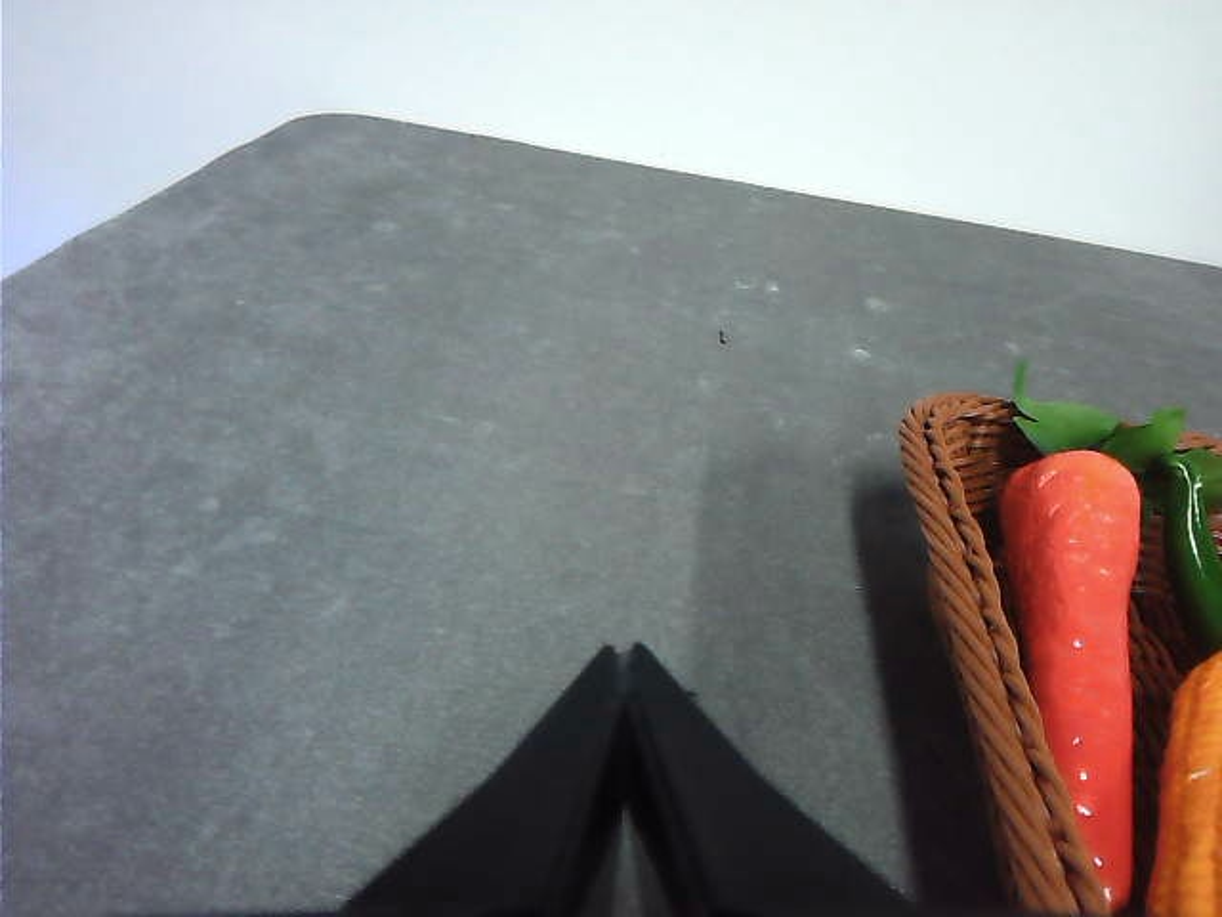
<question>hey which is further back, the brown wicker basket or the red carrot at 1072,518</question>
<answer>The brown wicker basket</answer>
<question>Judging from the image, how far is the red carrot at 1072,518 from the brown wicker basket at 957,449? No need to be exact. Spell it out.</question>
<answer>Five centimetres</answer>
